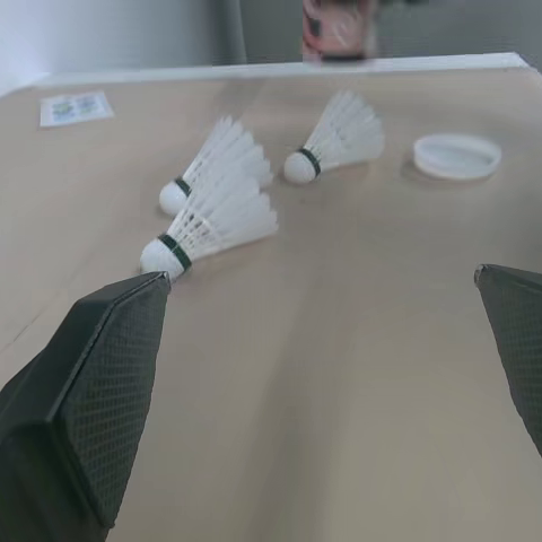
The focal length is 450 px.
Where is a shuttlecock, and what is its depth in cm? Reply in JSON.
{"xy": [348, 136], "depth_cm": 36.5}
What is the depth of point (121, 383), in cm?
7.1
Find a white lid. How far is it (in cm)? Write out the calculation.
Location: (456, 157)
Endpoints: (415, 154), (501, 159)
Apparent size = √((501 - 415)² + (159 - 154)²) = 86 px
True size ≈ 7.3 cm
Distance = focal length · true size / apparent size = 450 · 7.3 / 86 = 38.2 cm
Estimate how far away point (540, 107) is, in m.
0.511
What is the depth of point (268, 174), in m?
0.371
